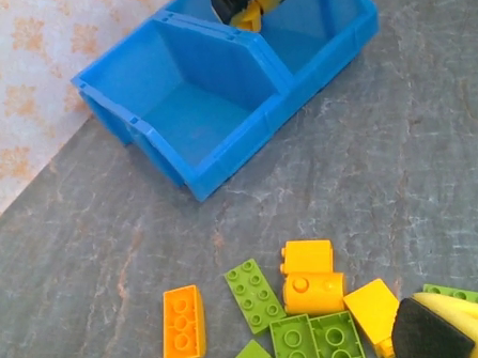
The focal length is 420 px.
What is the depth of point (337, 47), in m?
0.474
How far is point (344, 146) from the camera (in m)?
0.444
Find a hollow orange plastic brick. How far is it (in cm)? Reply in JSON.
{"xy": [184, 309], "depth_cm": 37.1}
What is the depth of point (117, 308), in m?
0.425
